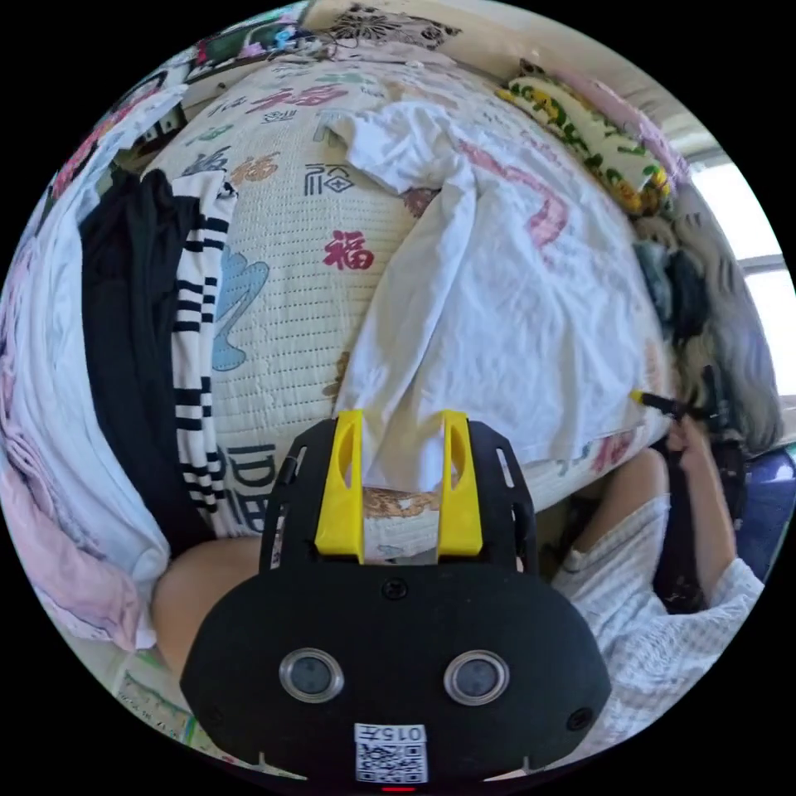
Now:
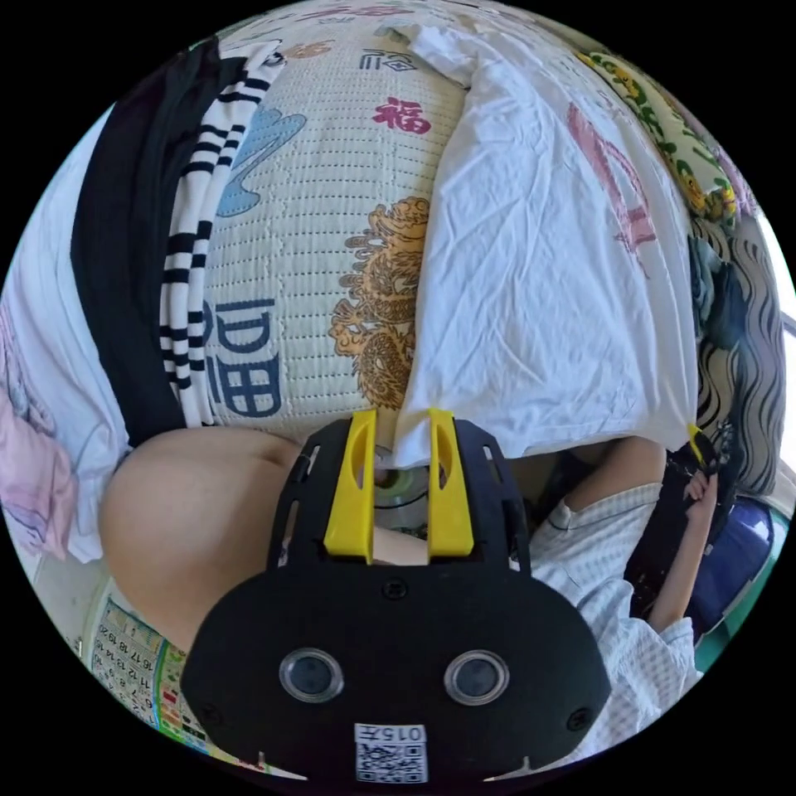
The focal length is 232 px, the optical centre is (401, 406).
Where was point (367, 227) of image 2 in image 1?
[337, 375]
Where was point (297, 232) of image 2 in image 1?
[282, 387]
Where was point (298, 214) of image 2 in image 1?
[280, 370]
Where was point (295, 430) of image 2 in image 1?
hidden
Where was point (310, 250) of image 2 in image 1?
[296, 402]
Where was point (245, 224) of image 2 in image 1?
[238, 379]
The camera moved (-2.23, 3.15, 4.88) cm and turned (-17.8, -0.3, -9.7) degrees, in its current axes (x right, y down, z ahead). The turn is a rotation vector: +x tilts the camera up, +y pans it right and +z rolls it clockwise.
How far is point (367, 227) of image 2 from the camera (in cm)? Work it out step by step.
Match in image 1: (337, 375)
Lens distortion: too large to triangulate
Estimated depth ~ 14.2 cm
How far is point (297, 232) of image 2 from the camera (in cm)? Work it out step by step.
Match in image 1: (282, 387)
Lens distortion: too large to triangulate
Estimated depth ~ 13.0 cm
